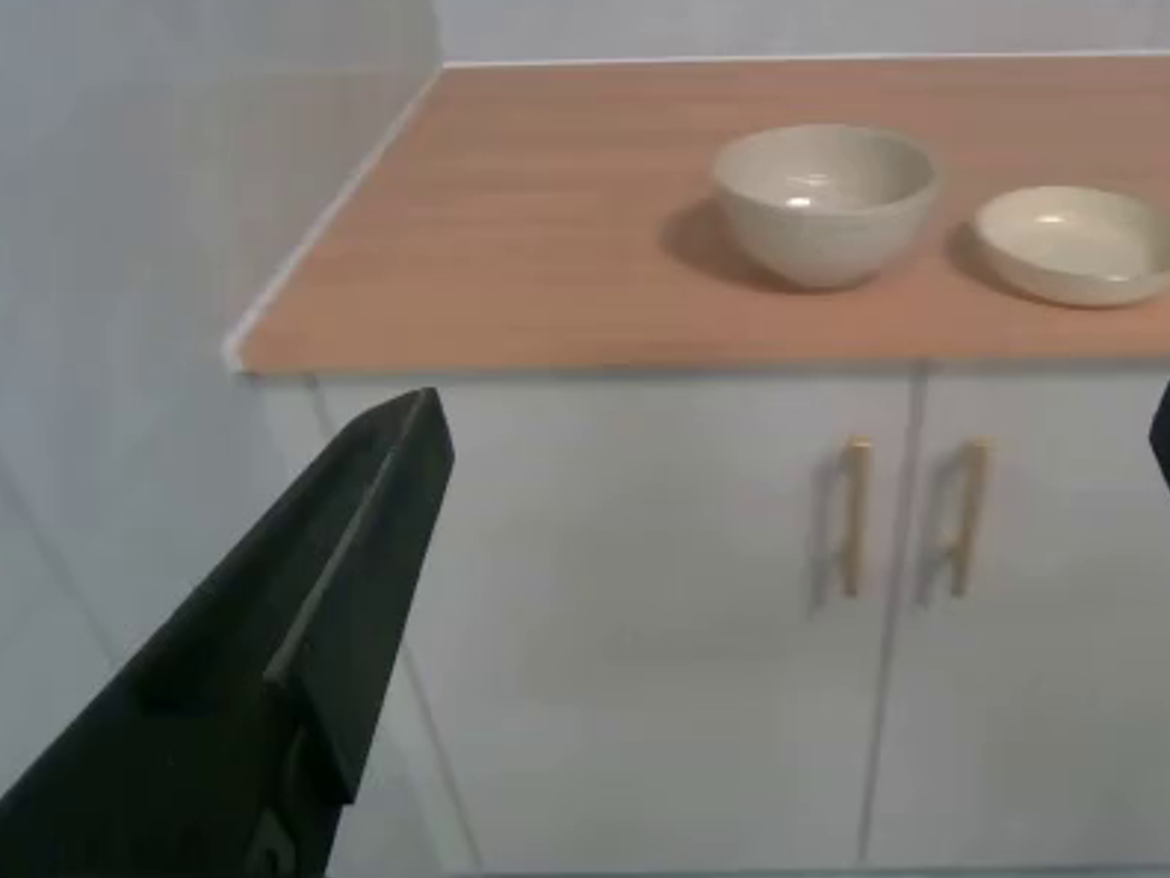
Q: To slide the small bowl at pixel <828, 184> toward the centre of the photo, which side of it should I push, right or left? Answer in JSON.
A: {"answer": "right"}
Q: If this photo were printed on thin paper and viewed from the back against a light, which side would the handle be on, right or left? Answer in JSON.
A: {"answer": "left"}
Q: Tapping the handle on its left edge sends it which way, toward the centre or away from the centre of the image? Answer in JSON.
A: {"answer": "away from the centre"}
